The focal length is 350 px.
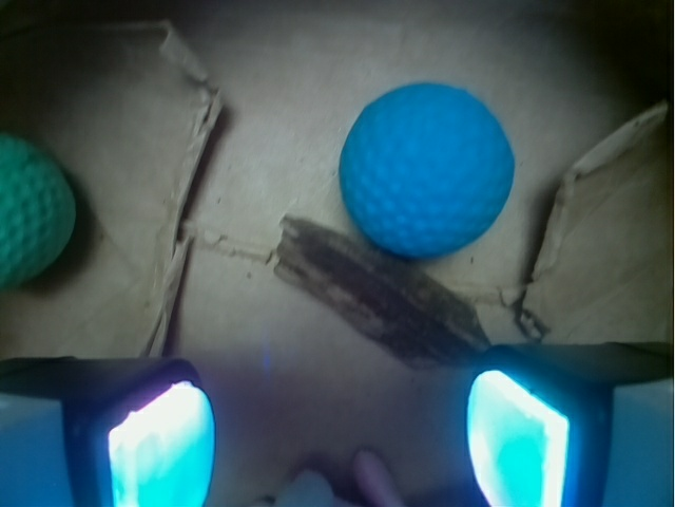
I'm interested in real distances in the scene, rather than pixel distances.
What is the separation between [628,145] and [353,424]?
10.7 cm

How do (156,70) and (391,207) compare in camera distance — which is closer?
(391,207)

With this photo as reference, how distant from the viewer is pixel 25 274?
0.281 feet

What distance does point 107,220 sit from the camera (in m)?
0.103

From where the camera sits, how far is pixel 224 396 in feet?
0.345

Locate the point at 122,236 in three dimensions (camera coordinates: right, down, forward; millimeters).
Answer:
(-60, -7, 103)

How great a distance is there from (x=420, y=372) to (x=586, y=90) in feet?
0.330

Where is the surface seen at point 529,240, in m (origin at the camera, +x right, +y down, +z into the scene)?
(0.063, -0.005, 0.102)

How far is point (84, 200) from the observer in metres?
0.103

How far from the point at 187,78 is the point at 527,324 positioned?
0.397ft

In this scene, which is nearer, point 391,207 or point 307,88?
point 391,207

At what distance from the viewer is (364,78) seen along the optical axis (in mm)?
102

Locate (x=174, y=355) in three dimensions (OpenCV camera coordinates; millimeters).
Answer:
(-45, 30, 105)

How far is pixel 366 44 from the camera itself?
0.101 meters

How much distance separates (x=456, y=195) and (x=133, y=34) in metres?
0.101

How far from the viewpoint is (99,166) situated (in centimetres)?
10.2

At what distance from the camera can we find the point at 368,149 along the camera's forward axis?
7.2cm

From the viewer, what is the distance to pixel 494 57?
0.328 ft

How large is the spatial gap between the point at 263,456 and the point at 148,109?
0.363ft

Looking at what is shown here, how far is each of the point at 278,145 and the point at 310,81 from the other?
0.070 feet

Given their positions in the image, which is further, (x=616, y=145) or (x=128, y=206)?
(x=128, y=206)
